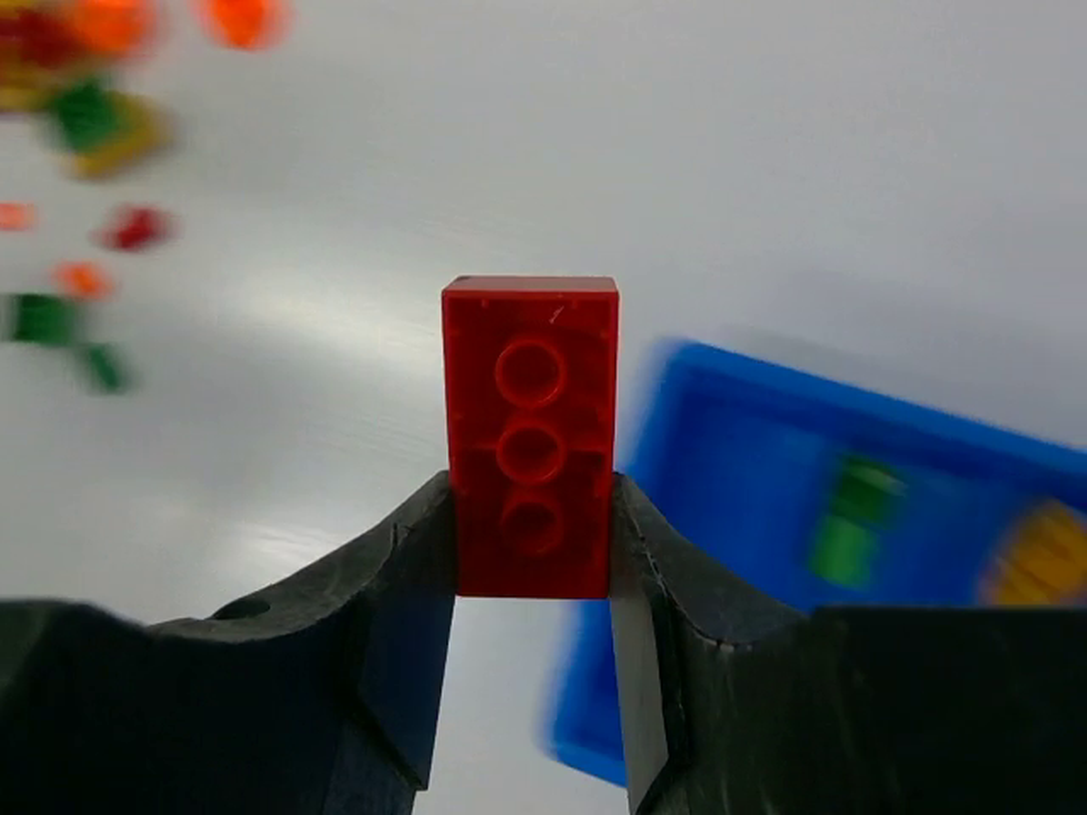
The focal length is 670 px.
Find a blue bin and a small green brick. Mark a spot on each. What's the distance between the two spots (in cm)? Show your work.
Blue bin: at (744, 442), depth ≈ 37.7 cm
Small green brick: at (43, 318), depth ≈ 42.3 cm
Difference in the image plane ≈ 44.2 cm
Depth difference = 42.3 - 37.7 = 4.6 cm
Total distance = √(difference in the image plane² + depth difference²) = √(44.2² + 4.6²) = 44.4 cm
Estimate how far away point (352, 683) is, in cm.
7.1
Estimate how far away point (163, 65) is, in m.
0.443
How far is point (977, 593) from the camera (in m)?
0.346
